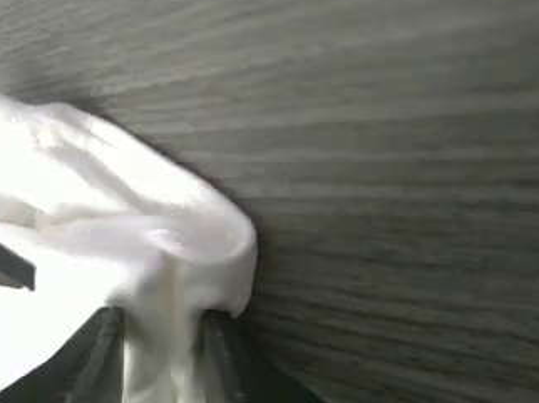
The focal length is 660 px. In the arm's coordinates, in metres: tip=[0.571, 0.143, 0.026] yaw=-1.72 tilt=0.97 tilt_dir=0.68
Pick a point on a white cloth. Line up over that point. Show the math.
White cloth: pixel (121, 226)
Where the gripper would land: (161, 320)
Error right in the image ≈ -0.013 m
Error up in the image ≈ 0.020 m
Image right, in the arm's axes = (cos(yaw), sin(yaw)) = (cos(-1.72), sin(-1.72)) = (-0.149, -0.989)
Image up, in the arm's axes = (-sin(yaw), cos(yaw)) = (0.989, -0.149)
Move = error right × image right + error up × image up = -0.013 × (-0.149, -0.989) + 0.020 × (0.989, -0.149) = (0.022, 0.010) m
New position = tip + move = (0.571, 0.143) + (0.022, 0.010) = (0.593, 0.153) m
Length of the move = √(0.022² + 0.010²) = 0.024 m
Lined up before the move (within 0.02 m)? 0.024 ≥ 0.02, so no
